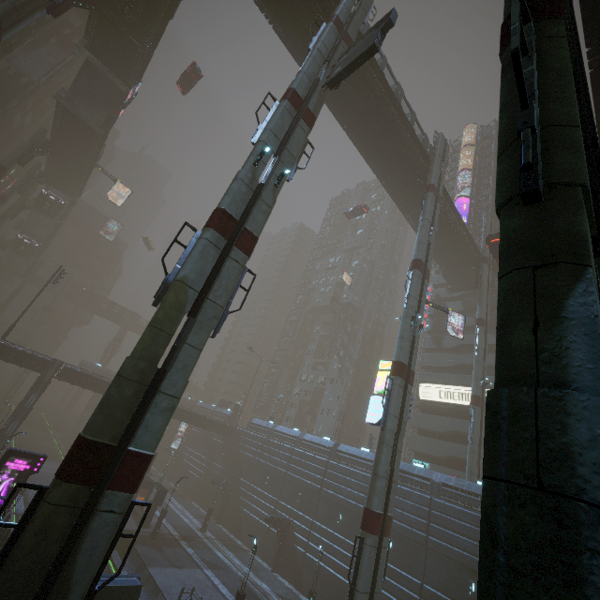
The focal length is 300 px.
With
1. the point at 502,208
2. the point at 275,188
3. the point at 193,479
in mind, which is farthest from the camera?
the point at 193,479

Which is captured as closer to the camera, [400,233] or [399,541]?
[399,541]

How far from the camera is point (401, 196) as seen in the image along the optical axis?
117 ft

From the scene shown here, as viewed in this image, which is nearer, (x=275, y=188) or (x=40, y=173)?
(x=275, y=188)

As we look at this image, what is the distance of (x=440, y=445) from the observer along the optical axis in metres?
38.4

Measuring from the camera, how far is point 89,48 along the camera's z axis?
1261 inches

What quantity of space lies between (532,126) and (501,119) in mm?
1226

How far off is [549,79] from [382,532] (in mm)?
20701

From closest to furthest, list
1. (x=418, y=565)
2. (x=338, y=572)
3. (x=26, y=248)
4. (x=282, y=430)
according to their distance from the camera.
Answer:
(x=418, y=565), (x=338, y=572), (x=282, y=430), (x=26, y=248)

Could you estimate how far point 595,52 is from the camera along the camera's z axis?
12703mm

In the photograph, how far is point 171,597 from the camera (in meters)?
21.5

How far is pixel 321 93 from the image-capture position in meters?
17.8

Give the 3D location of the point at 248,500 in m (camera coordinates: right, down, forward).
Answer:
(-6.74, 26.40, 39.56)

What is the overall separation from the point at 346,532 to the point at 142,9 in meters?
52.7

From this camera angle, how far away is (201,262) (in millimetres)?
11336

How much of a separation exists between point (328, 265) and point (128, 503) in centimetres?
7017

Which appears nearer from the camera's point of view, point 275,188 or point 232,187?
point 232,187

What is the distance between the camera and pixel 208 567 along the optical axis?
27828 millimetres

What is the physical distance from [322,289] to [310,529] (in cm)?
4934

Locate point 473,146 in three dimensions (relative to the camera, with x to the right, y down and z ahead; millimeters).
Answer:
(34401, -30321, 59344)

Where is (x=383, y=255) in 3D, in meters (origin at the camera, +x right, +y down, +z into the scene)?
(20.35, -10.80, 72.75)

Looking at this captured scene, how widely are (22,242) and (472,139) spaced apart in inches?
3802

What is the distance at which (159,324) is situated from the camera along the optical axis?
33.2ft
